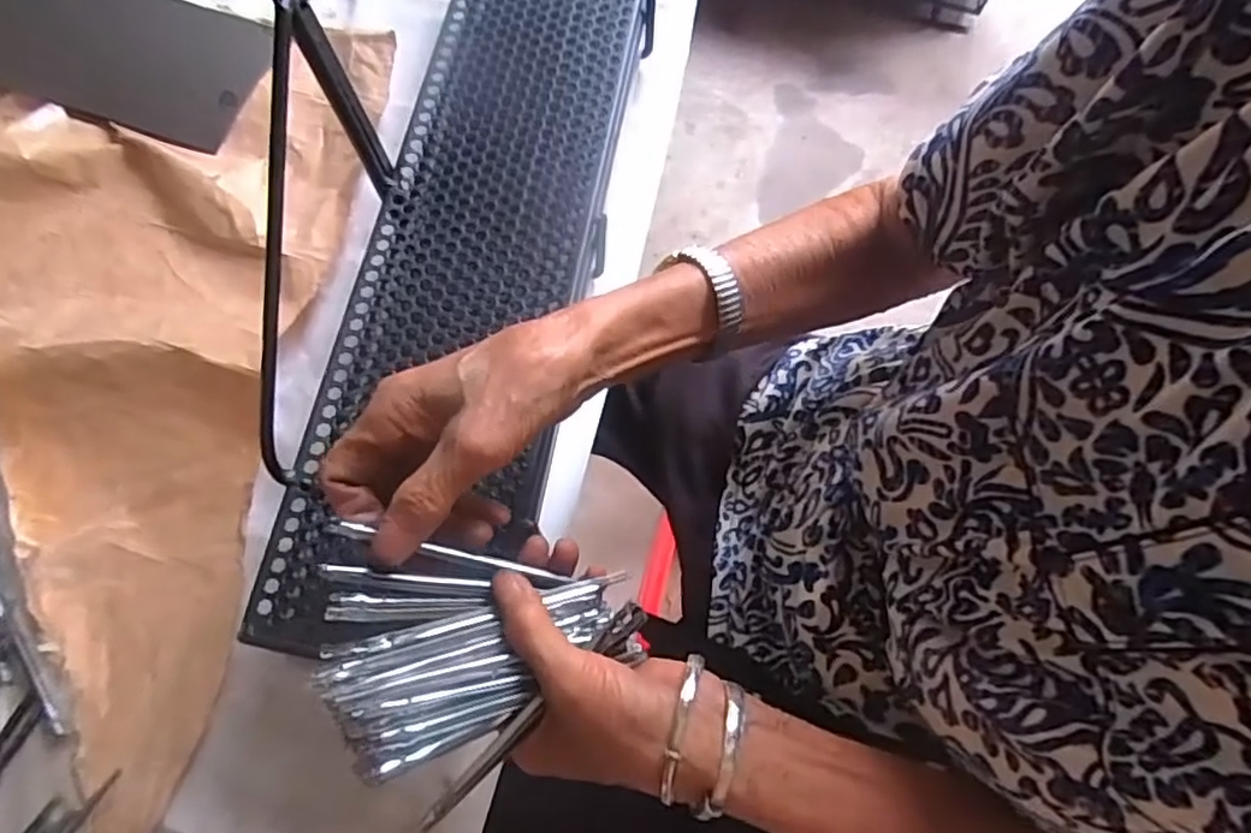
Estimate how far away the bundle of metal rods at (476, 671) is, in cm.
31.4
